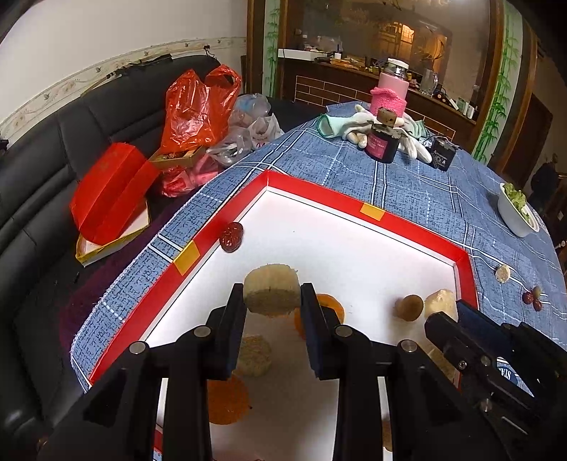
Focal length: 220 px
camera range gap the red-rimmed white tray at (419, 232) over the pale round chunk at (271, 291) = 10 cm
camera-nearest of the point at (132, 154) and the point at (365, 199) = The point at (365, 199)
farther target (the point at (252, 205), the point at (263, 51)) = The point at (263, 51)
the point at (241, 150) distance from viewpoint = 76 cm
depth reading for the point at (293, 300) = 11 cm
